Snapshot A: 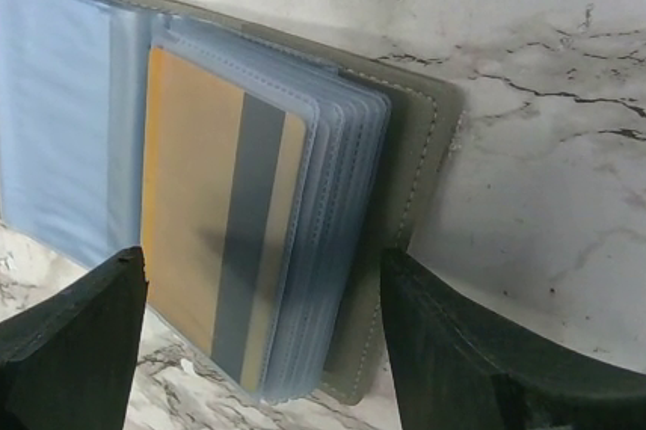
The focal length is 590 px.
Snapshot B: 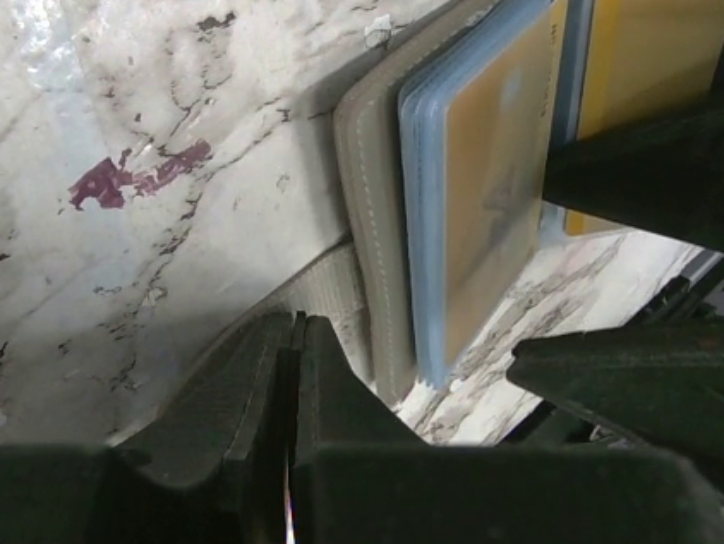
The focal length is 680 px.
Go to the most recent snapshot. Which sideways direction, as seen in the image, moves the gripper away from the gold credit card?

Left

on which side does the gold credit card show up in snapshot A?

Left

